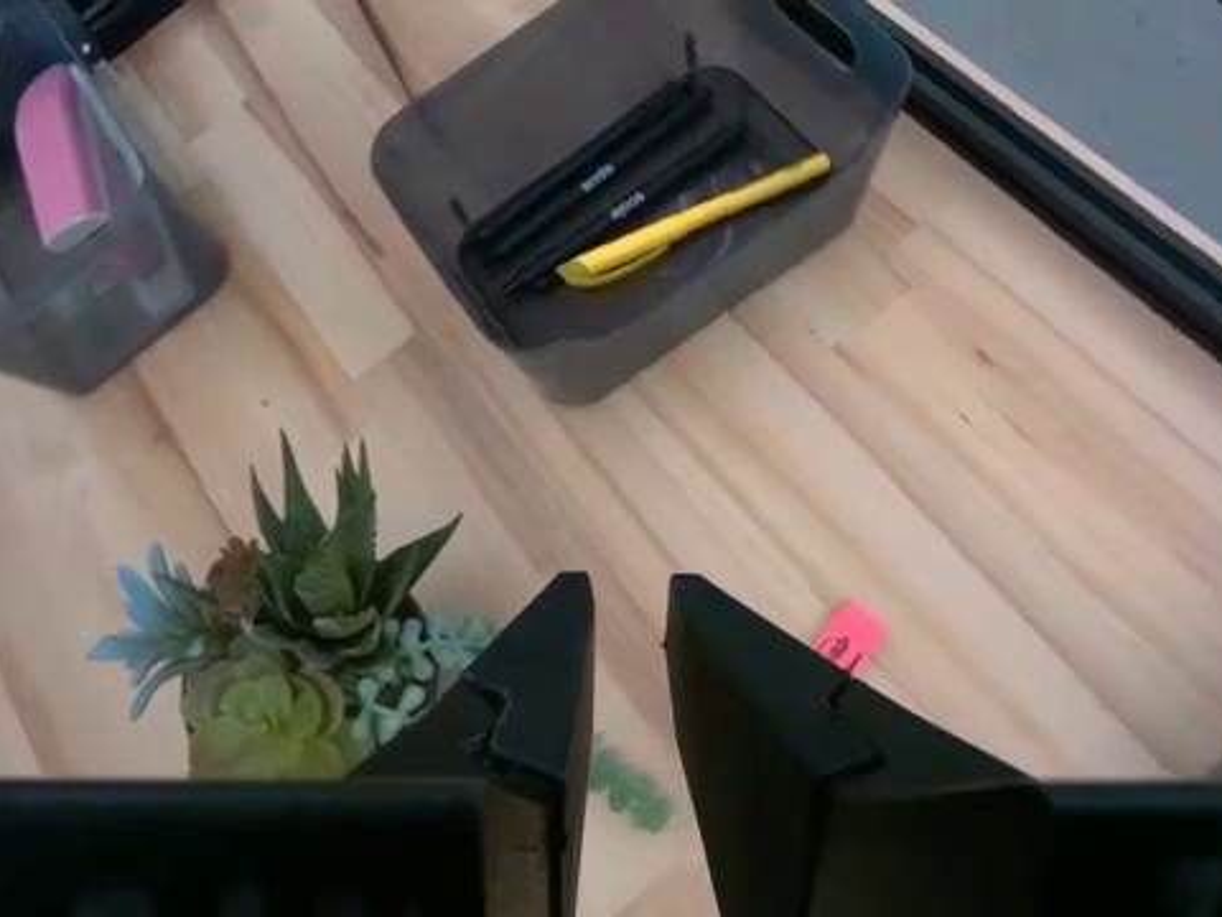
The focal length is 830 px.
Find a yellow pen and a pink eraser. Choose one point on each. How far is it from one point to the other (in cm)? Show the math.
Yellow pen: at (607, 263), depth ≈ 39.6 cm
Pink eraser: at (52, 126), depth ≈ 41.9 cm
Gap across the image ≈ 29.2 cm
Depth gap = 41.9 − 39.6 = 2.3 cm
Straight-line distance = √(gap across the image² + depth gap²) = √(29.2² + 2.3²) = 29.3 cm
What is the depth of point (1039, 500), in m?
0.337
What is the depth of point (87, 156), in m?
0.404
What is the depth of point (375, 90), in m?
0.477
